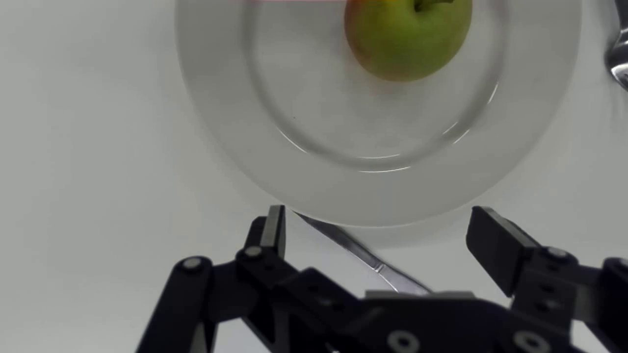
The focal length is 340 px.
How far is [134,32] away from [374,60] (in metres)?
0.169

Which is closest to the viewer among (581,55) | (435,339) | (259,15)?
(435,339)

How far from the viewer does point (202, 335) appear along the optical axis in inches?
3.38

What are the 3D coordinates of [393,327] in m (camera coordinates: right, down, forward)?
(0.019, 0.033, 0.074)

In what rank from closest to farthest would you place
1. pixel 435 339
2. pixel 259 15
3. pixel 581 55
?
pixel 435 339, pixel 259 15, pixel 581 55

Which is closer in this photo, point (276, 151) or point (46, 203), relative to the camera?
point (276, 151)

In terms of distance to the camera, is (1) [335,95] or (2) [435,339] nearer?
(2) [435,339]

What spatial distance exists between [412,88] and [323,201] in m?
0.101

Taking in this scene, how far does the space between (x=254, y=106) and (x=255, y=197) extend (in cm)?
6.8

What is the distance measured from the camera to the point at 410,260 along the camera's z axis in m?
0.261

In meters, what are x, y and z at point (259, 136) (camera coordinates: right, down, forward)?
(-0.033, -0.027, 0.225)

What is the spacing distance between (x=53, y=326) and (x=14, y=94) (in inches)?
7.01

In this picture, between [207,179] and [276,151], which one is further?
[207,179]

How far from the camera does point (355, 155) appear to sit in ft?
0.783

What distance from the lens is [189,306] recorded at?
0.287ft

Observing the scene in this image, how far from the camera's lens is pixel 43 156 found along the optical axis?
9.60 inches

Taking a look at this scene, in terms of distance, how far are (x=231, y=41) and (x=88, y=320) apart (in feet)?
0.787

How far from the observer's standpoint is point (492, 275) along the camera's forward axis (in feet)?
0.449

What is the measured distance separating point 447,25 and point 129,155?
8.77 inches

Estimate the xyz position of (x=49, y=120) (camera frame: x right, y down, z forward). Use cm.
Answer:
(-18.6, -4.0, 24.0)

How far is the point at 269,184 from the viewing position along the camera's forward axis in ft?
0.733

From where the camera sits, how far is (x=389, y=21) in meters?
0.166

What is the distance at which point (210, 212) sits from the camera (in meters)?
0.252
